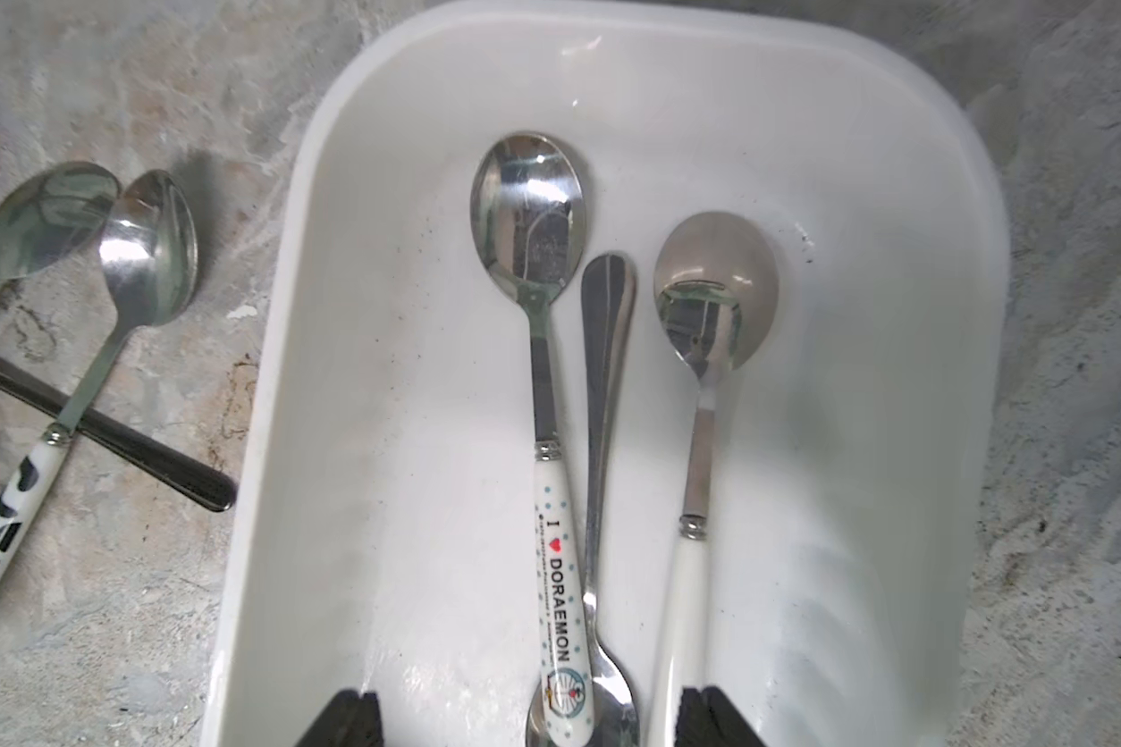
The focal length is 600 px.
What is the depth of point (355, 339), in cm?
18.9
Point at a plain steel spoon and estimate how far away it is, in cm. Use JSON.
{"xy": [605, 406], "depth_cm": 19.7}
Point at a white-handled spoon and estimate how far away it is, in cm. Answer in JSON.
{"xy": [696, 499], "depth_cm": 19.0}
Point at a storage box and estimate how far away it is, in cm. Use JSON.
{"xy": [350, 406], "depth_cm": 19.3}
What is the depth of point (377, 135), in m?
0.168
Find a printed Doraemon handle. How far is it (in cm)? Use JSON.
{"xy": [552, 517], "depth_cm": 19.4}
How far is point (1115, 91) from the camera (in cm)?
18.5
